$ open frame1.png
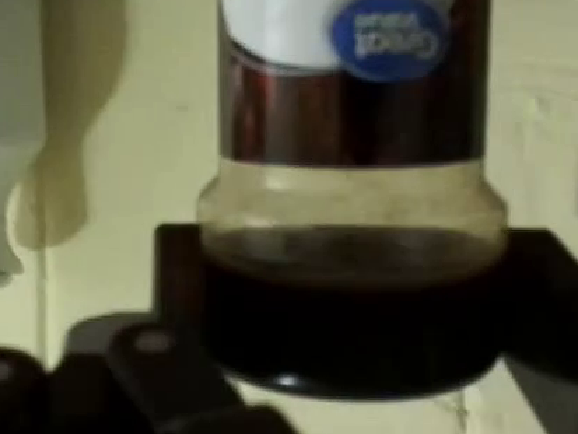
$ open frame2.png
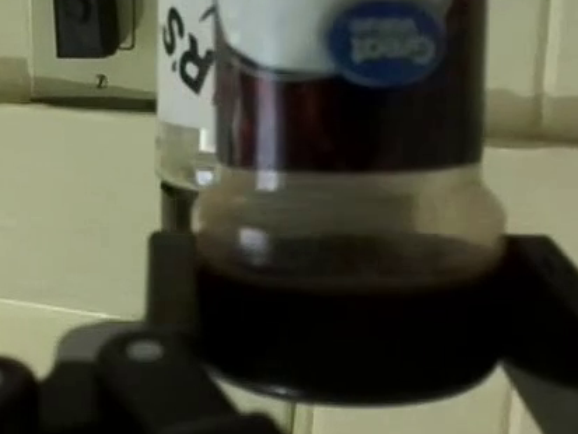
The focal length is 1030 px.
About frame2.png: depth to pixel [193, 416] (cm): 10.8
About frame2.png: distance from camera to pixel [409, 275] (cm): 15.2
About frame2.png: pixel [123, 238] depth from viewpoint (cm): 45.4
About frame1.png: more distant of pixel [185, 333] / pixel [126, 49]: pixel [126, 49]
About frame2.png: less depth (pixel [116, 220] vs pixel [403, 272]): pixel [403, 272]
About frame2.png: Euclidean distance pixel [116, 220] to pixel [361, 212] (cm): 31.4
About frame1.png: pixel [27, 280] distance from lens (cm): 41.7
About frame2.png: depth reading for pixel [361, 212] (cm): 15.1
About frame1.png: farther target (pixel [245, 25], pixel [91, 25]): pixel [91, 25]
